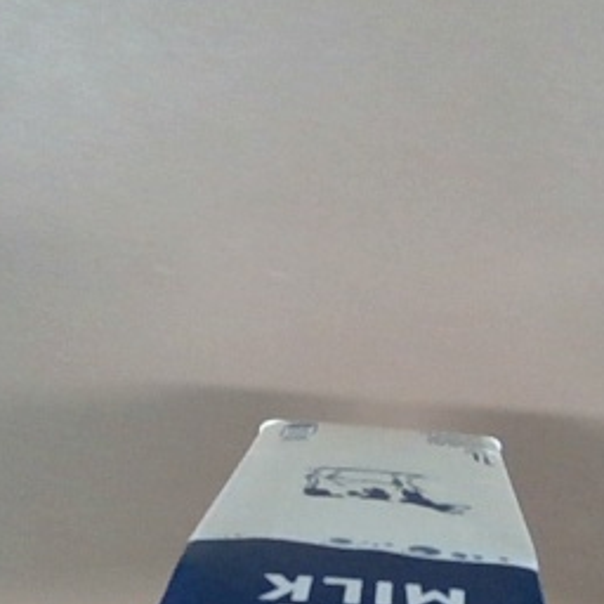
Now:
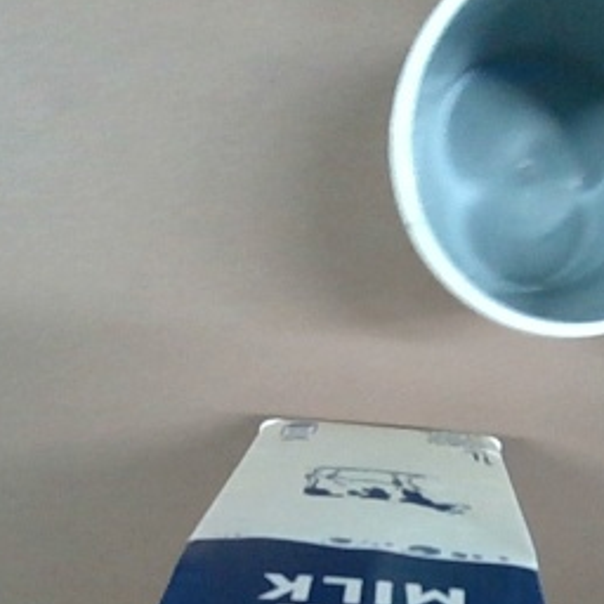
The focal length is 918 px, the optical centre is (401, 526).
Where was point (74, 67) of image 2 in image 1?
out of view
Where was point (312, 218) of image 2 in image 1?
out of view
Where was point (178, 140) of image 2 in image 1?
out of view
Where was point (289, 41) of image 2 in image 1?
out of view
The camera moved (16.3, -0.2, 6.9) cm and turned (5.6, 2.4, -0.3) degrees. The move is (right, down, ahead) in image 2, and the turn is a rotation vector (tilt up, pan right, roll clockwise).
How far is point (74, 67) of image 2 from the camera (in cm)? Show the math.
In image 1: out of view, so can't triangulate
Depth ≈ 27.9 cm
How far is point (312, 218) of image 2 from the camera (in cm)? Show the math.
In image 1: out of view, so can't triangulate
Depth ≈ 29.0 cm
